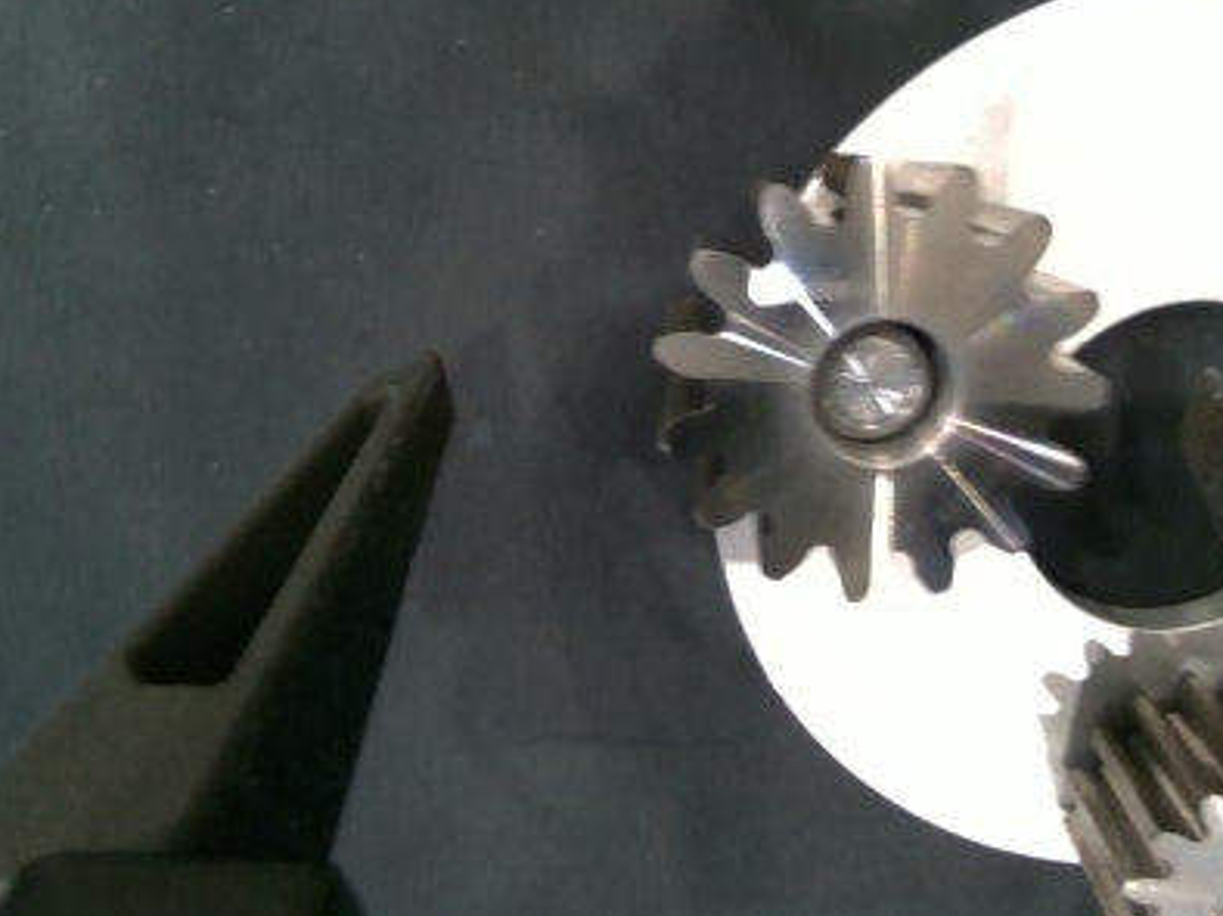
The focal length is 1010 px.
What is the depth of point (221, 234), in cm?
14.6
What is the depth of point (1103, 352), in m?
0.15
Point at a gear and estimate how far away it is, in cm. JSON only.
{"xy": [883, 374], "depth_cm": 11.0}
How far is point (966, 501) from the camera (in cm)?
11.1
